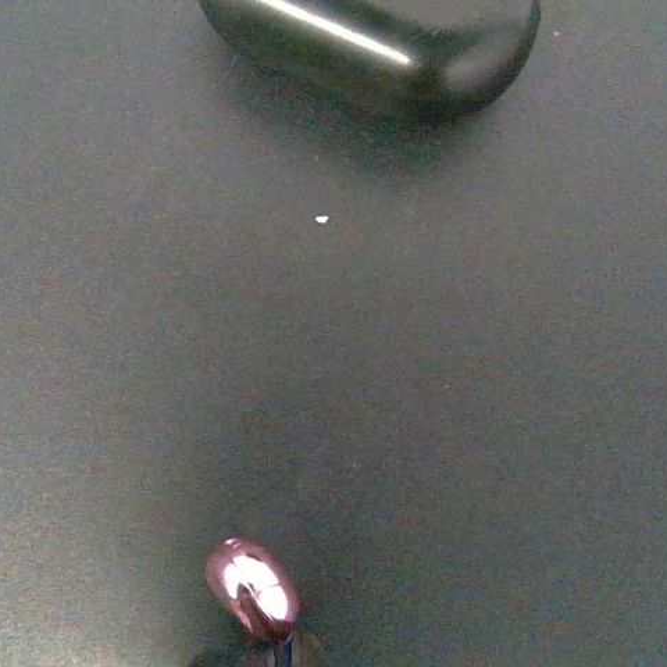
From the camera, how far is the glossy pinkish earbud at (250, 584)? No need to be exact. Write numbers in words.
one hundred nine millimetres
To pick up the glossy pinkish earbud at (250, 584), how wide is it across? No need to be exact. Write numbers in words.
twelve millimetres
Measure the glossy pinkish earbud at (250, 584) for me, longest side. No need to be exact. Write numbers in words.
twenty millimetres
